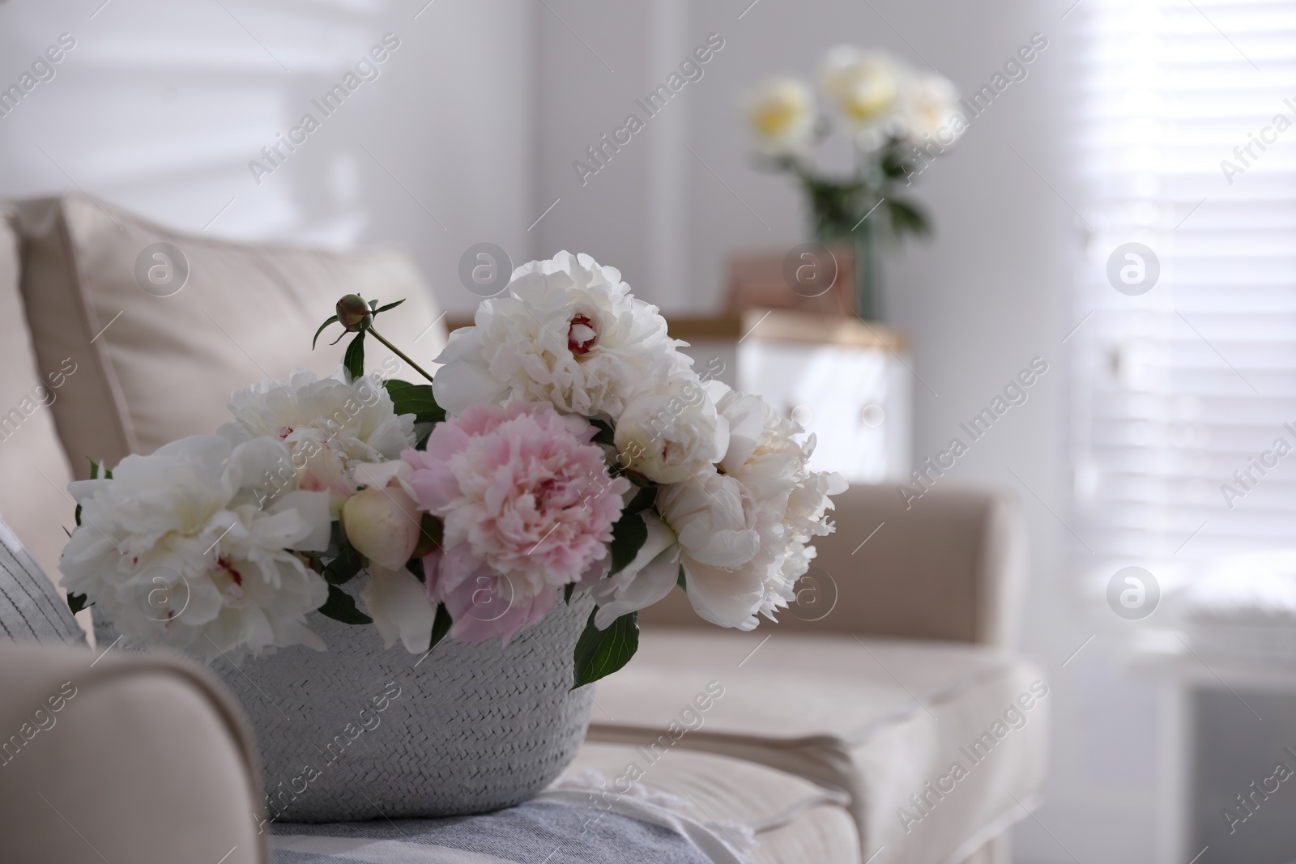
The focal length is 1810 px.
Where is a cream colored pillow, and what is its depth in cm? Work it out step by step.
Pixel: (189, 320)
Edges: (34, 328), (438, 312)
Size in the image = √((438 - 34)² + (328 - 312)²) = 404 px
Physical size ≈ 36.3 cm
Distance from the camera = focal length × physical size / size in the image = 1810 × 36.3 / 404 = 162.6 cm
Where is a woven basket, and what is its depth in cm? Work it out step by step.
Pixel: (412, 721)
Edges: (257, 738), (591, 701)
Size in the image = √((591 - 257)² + (738 - 701)²) = 336 px
Physical size ≈ 21.0 cm
Distance from the camera = focal length × physical size / size in the image = 1810 × 21.0 / 336 = 113.1 cm
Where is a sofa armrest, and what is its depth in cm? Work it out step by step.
Pixel: (907, 569)
Edges: (641, 613), (1024, 551)
Size in the image = √((1024 - 641)² + (613 - 551)²) = 388 px
Physical size ≈ 46.7 cm
Distance from the camera = focal length × physical size / size in the image = 1810 × 46.7 / 388 = 217.9 cm
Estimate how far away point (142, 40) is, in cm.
213.1
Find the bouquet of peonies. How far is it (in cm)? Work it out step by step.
Pixel: (463, 492)
Edges: (68, 544), (813, 447)
Size in the image = √((813 - 68)² + (544 - 447)²) = 751 px
Physical size ≈ 43.5 cm
Distance from the camera = focal length × physical size / size in the image = 1810 × 43.5 / 751 = 104.8 cm
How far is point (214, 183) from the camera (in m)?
2.30
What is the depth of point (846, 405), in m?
2.87
